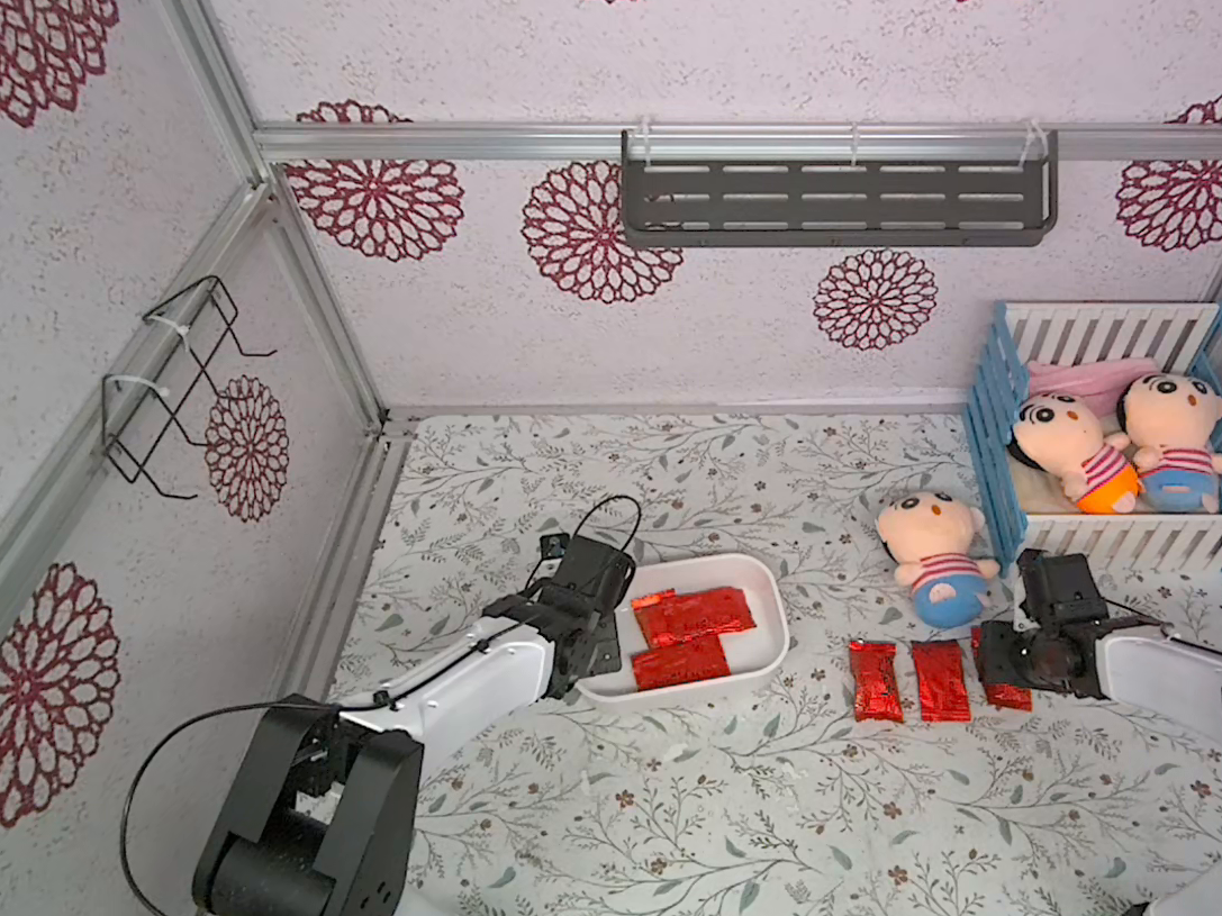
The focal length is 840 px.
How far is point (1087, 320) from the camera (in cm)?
108.0
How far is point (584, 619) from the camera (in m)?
0.686
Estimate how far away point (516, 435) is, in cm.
121.8
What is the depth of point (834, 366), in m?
1.243
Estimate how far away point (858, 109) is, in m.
0.943
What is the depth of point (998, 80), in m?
0.924
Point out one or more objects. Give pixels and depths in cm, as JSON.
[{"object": "plush doll blue shorts crib", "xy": [1170, 419], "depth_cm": 102.0}, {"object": "plush doll orange shorts", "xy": [1064, 437], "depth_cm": 103.0}, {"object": "blue white toy crib", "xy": [1107, 436], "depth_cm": 105.3}, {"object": "pink blanket", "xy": [1100, 386], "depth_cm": 111.7}]
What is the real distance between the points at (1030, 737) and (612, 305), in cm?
75.9
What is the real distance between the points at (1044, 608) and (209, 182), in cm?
97.6
